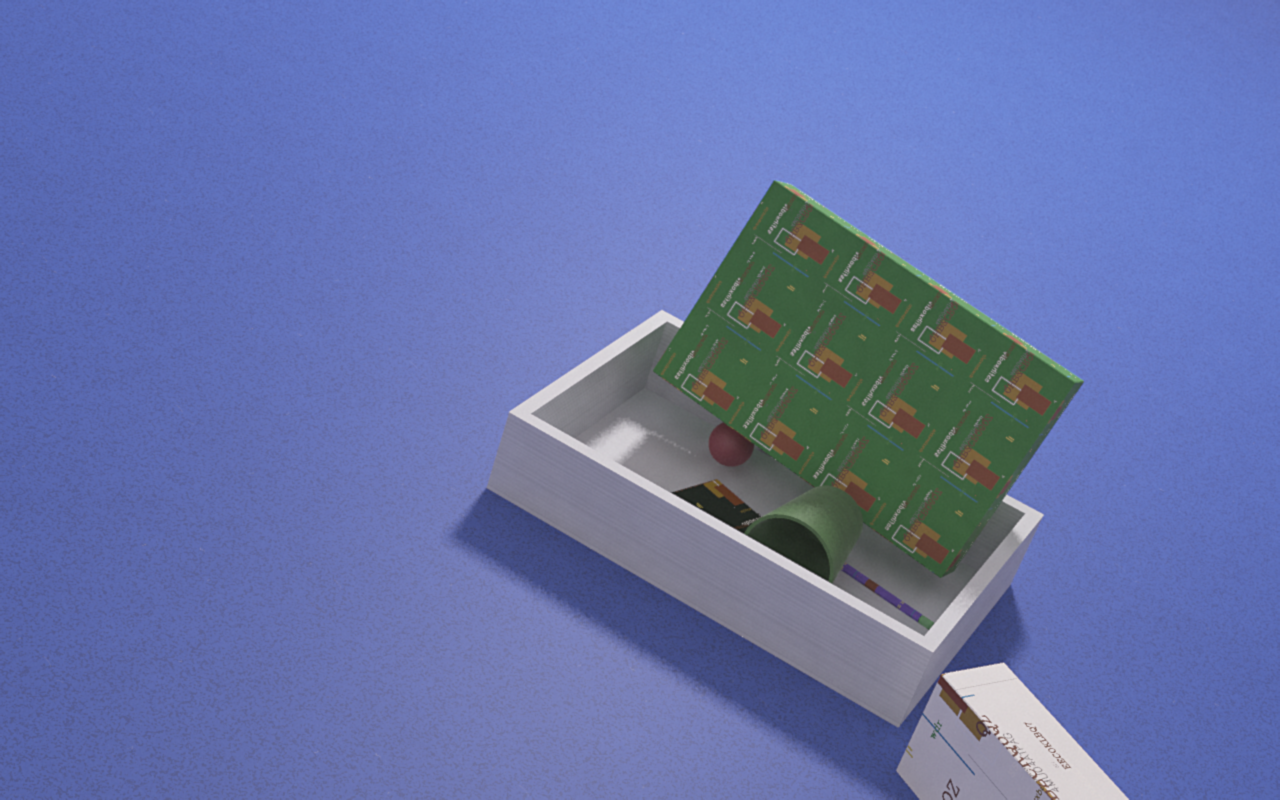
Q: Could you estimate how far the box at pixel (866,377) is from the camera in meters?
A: I'd say 1.70 m.
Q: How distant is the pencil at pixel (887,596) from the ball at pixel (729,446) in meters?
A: ~0.19 m
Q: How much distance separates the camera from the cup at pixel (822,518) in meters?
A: Estimated at 1.63 m.
